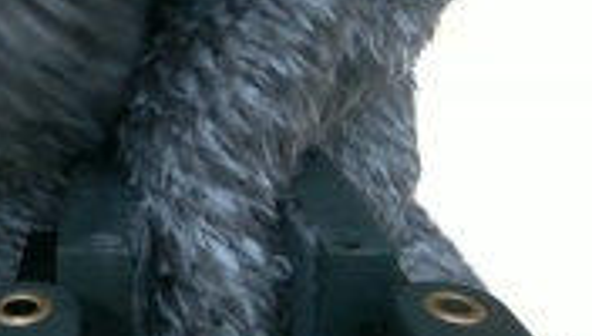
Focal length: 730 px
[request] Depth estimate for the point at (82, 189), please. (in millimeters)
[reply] 82 millimeters
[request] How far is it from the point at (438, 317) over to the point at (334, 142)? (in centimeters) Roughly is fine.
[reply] 3 centimeters
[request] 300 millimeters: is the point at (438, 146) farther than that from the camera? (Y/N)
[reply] N
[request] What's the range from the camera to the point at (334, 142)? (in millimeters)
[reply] 100 millimeters
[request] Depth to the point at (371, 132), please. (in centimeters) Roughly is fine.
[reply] 10 centimeters
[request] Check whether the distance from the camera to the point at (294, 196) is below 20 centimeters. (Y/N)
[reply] Y
